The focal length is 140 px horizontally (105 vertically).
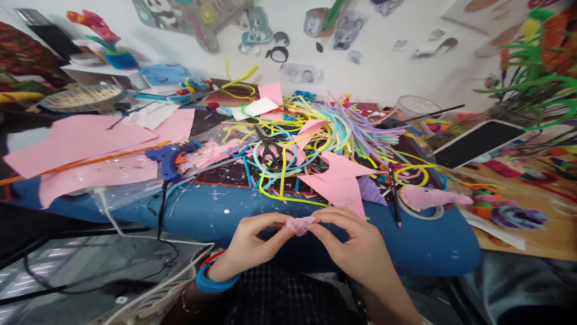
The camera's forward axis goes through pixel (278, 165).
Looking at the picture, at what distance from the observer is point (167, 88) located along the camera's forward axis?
1.501 feet

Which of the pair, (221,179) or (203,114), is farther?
(203,114)

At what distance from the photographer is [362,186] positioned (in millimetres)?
301

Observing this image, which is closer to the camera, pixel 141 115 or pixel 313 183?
pixel 313 183

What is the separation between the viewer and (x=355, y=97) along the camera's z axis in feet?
1.85

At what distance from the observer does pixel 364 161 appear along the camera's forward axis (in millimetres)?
357

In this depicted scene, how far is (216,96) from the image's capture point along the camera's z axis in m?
0.51

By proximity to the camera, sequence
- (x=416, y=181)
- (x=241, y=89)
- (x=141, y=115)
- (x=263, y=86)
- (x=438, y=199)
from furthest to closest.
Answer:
(x=241, y=89), (x=263, y=86), (x=141, y=115), (x=416, y=181), (x=438, y=199)

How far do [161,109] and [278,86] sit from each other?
0.36 m

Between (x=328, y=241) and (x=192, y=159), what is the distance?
31.8 cm

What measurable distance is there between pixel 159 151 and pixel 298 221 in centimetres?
31.9

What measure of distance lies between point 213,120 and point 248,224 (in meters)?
0.39

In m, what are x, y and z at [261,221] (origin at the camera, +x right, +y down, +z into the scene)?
(-0.022, 0.096, 0.184)

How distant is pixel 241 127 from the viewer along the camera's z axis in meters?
0.39

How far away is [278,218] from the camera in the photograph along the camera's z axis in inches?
7.41

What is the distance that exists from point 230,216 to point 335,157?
0.882 ft

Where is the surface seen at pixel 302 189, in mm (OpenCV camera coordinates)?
(51, 63, 291)

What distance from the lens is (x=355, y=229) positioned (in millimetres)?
163

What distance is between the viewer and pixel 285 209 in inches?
10.62

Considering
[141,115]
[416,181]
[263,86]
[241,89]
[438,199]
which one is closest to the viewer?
[438,199]

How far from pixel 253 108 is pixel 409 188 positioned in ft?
1.57

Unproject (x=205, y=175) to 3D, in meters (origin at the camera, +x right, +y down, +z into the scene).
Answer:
(-0.154, 0.026, 0.305)
